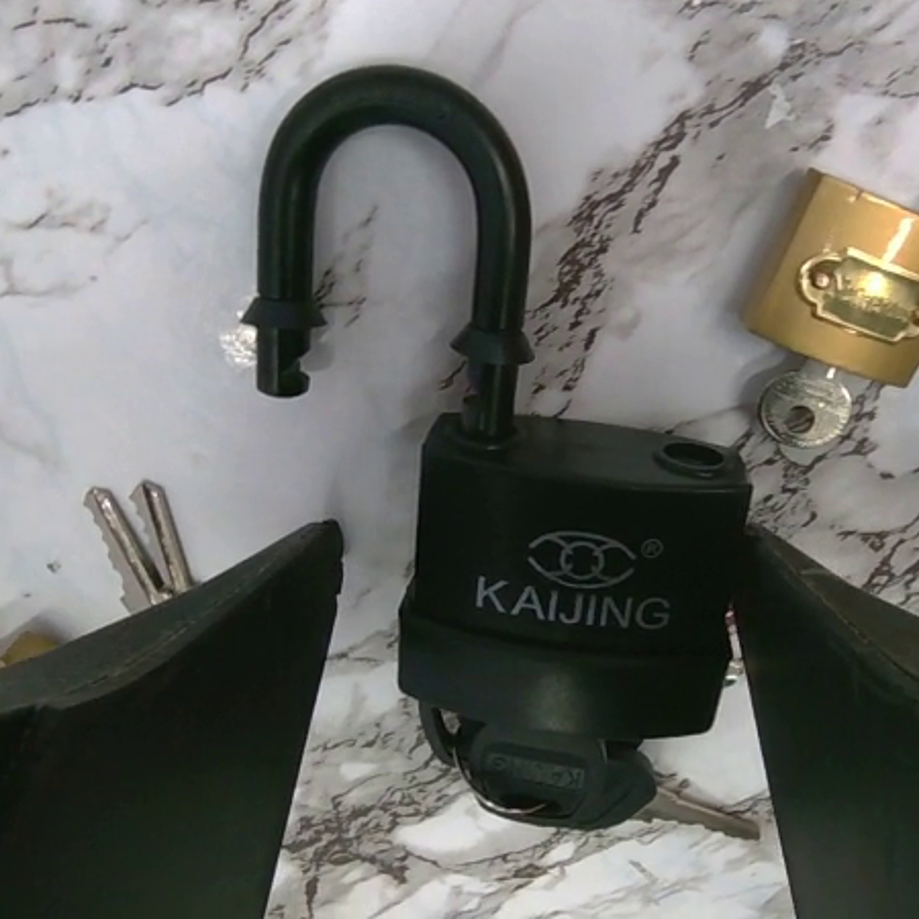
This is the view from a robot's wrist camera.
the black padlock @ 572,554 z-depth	12 cm
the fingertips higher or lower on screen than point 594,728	Higher
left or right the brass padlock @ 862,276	Right
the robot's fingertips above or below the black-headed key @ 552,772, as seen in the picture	Above
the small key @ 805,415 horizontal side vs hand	Right
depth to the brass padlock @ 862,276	12 cm
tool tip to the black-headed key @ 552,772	4 cm
